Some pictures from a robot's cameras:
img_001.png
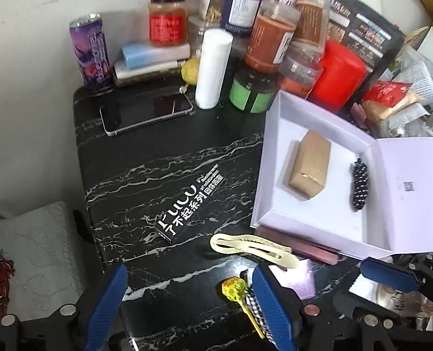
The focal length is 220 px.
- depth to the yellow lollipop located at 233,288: 21.2 cm
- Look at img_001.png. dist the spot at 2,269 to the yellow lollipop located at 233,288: 62.9 cm
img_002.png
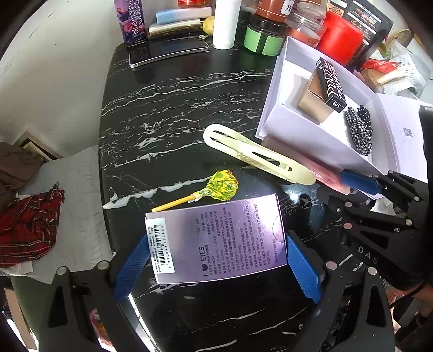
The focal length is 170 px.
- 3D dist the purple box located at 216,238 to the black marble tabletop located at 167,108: 16.4 cm
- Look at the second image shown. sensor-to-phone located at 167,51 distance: 21.8 cm
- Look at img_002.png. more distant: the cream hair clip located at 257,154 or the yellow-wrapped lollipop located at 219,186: the cream hair clip
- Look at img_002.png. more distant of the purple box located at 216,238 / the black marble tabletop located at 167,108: the black marble tabletop
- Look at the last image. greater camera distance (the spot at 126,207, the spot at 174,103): the spot at 174,103
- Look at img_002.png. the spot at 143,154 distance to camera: 16.6 cm
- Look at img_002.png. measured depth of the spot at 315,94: 16.2 cm
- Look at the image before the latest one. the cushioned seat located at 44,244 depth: 43.6 cm
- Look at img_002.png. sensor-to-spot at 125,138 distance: 17.0 cm
